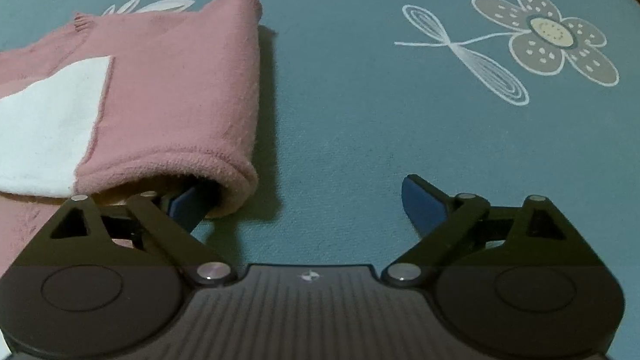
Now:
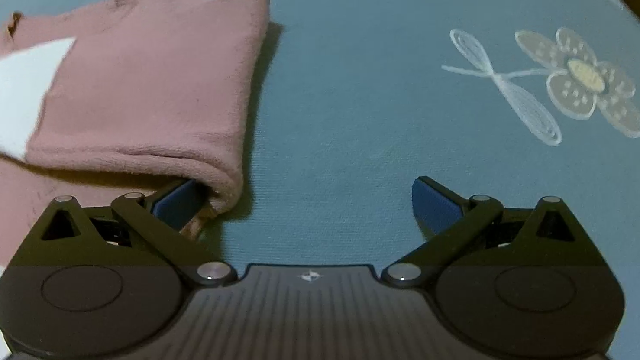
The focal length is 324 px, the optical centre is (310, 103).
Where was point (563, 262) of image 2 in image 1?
on the gripper
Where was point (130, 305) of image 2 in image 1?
on the gripper
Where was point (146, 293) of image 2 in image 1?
on the gripper
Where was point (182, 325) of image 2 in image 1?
on the gripper
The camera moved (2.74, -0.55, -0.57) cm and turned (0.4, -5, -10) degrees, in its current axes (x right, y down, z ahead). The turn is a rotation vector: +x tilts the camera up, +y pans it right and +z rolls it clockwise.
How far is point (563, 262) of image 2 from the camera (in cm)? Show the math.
In image 1: it moves with the camera, so can't triangulate
Depth by eye ~ 4.9 cm
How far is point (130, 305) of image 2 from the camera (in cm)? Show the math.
In image 1: it moves with the camera, so can't triangulate
Depth by eye ~ 4.5 cm
